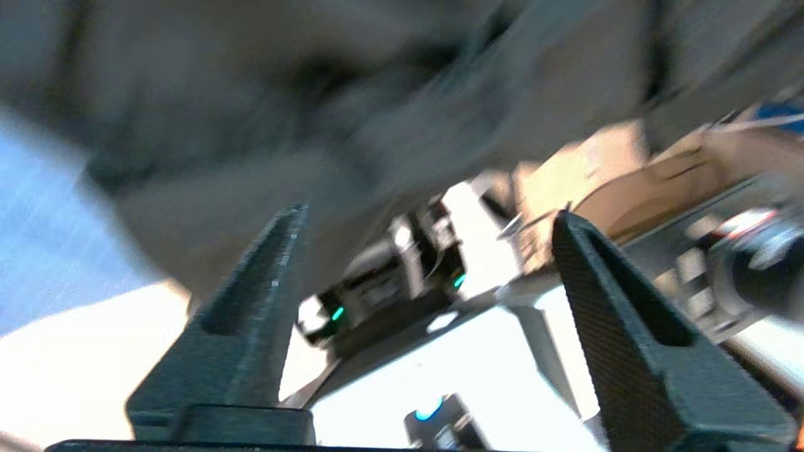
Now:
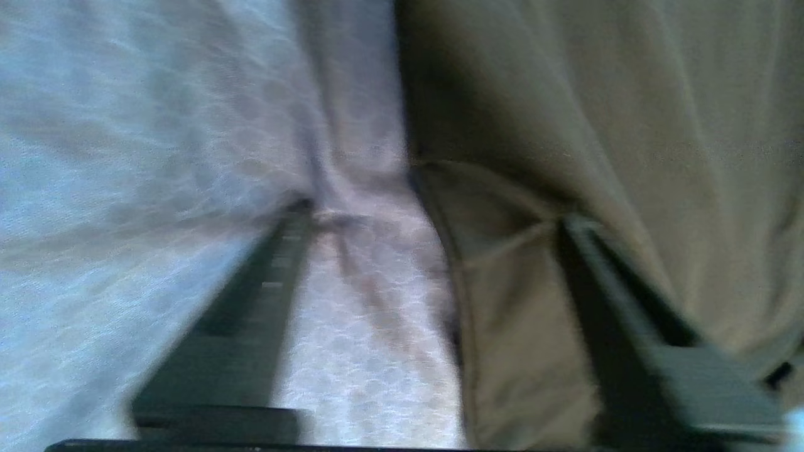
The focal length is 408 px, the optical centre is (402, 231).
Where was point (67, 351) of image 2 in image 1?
out of view
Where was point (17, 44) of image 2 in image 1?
out of view
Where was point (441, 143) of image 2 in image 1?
out of view
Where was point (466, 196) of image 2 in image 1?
out of view
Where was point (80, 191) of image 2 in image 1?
out of view
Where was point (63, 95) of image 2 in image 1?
out of view
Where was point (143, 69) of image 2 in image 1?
out of view
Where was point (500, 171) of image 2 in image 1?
out of view
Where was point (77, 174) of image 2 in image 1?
out of view
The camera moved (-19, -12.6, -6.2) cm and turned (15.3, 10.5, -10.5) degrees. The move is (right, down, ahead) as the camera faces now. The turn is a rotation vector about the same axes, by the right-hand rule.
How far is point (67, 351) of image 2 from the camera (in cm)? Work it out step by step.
Same point in image 1: out of view, so can't triangulate
Estimated depth ≈ 9.2 cm
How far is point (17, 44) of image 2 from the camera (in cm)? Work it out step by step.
Same point in image 1: out of view, so can't triangulate
Estimated depth ≈ 7.0 cm
